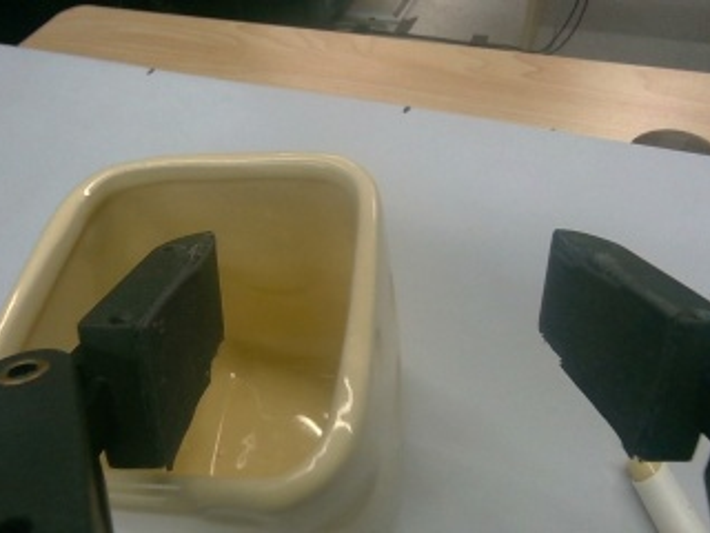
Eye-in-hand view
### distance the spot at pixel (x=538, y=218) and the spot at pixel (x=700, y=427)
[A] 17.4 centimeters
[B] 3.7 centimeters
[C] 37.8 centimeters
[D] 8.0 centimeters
[A]

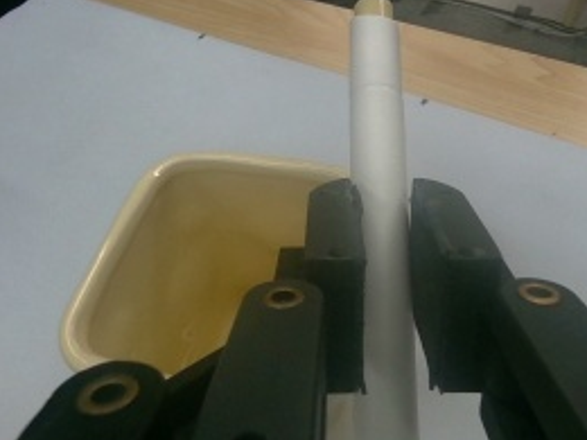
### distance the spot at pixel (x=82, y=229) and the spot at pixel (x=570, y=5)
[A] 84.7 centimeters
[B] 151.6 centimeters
[B]

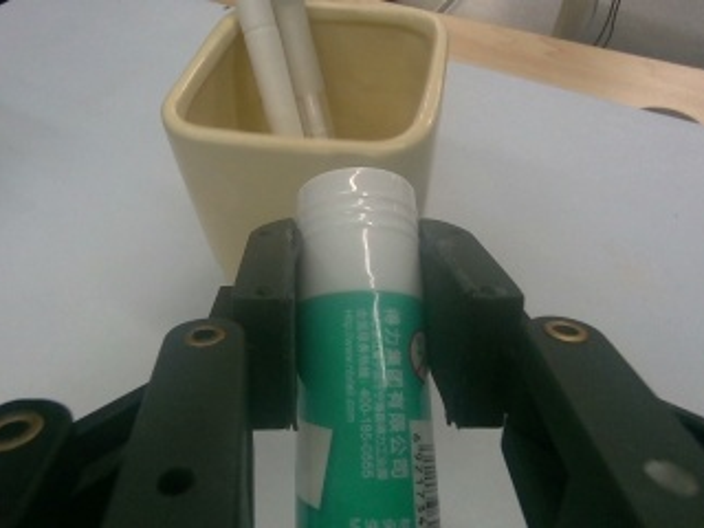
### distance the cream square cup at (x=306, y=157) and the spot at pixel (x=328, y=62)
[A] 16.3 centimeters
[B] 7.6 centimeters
[B]

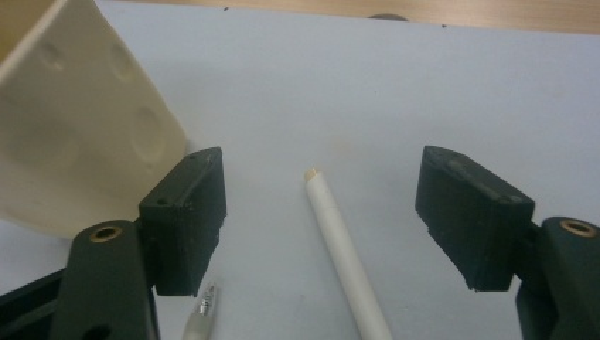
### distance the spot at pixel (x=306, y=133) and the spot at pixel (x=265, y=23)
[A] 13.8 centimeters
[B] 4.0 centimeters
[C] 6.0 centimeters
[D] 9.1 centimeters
[A]

